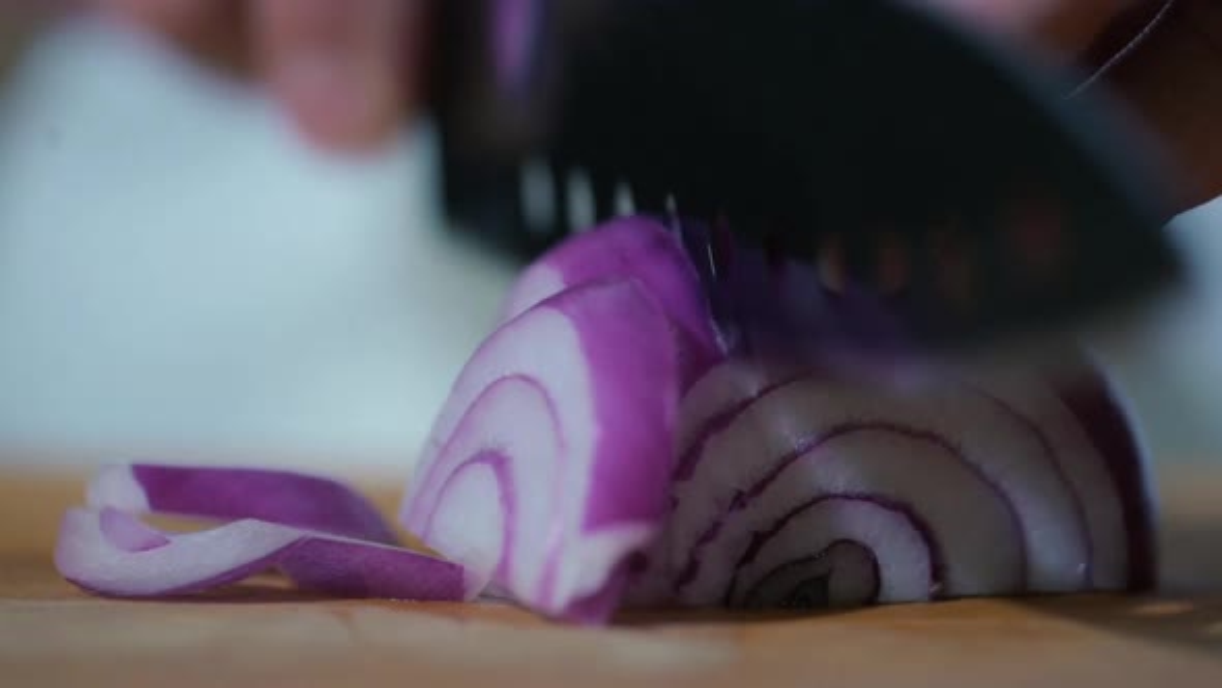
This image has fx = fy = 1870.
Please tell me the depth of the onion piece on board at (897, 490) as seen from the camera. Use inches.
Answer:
Approximately 10.7 in.
